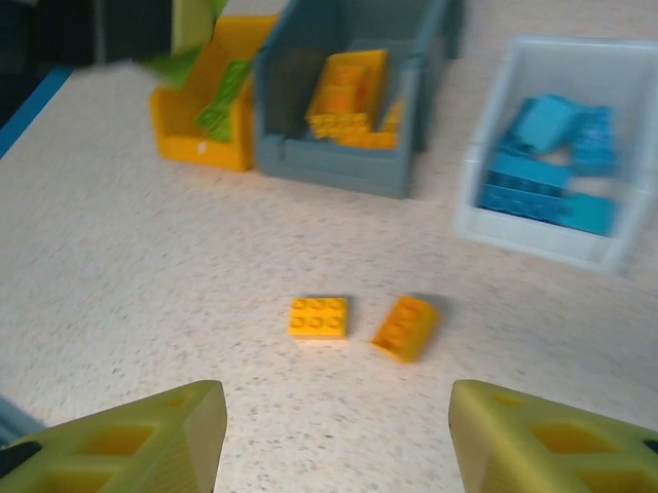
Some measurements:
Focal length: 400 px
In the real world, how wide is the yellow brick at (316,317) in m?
0.047

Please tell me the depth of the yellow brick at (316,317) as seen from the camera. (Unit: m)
0.337

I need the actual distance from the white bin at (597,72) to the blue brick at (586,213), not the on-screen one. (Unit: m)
0.129

